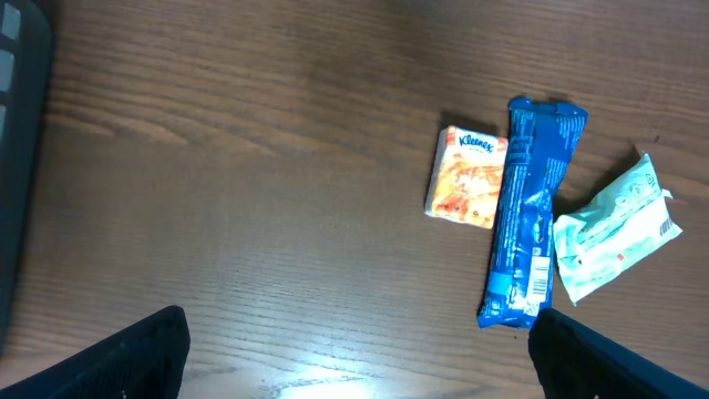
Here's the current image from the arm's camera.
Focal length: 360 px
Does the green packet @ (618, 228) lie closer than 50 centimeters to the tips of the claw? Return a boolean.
True
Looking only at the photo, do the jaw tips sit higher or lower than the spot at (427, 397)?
Higher
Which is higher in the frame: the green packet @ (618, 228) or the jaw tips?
The green packet @ (618, 228)
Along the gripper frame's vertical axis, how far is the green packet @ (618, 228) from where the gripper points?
Down 7.3 centimeters
